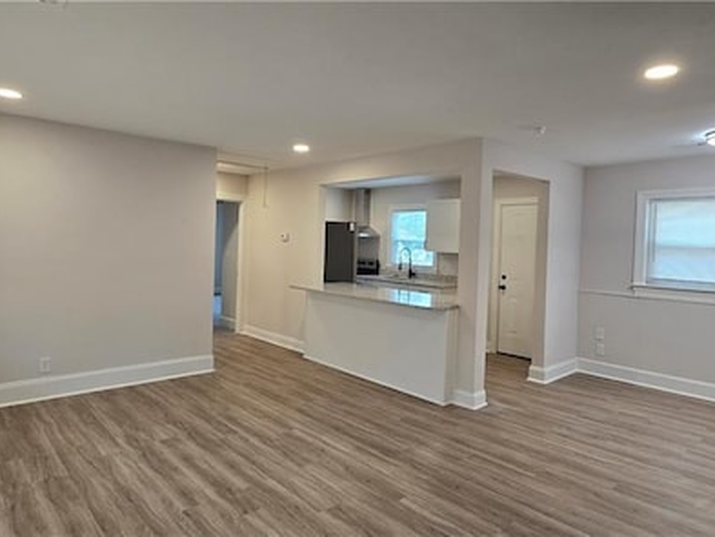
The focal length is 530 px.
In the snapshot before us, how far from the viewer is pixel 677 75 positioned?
108 inches

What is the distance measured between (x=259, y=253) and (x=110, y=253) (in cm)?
261

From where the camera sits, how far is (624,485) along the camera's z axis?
3.07 meters

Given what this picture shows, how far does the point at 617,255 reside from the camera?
18.1ft

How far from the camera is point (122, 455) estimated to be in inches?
132

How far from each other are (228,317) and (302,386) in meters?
3.46

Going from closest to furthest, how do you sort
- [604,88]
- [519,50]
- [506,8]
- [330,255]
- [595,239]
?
[506,8], [519,50], [604,88], [595,239], [330,255]

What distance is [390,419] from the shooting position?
4.14m

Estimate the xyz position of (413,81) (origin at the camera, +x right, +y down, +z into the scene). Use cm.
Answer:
(32, -107, 300)

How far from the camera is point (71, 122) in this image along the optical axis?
445 cm

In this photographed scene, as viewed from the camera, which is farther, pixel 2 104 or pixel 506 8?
pixel 2 104

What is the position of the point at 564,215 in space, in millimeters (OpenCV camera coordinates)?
(2186, -556, 5494)

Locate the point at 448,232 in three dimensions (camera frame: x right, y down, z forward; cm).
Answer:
(113, -45, 649)

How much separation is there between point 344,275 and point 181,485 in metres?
4.42

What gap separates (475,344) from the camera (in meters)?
4.50

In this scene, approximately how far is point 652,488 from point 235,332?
5777mm

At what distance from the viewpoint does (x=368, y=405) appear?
177 inches

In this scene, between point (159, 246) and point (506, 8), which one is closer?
point (506, 8)

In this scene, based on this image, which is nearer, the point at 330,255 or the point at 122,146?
the point at 122,146

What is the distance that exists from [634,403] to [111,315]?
189 inches

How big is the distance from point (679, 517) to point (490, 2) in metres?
2.70

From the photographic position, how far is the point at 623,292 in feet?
18.0

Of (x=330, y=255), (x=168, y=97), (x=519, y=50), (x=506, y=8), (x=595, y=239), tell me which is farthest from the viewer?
(x=330, y=255)
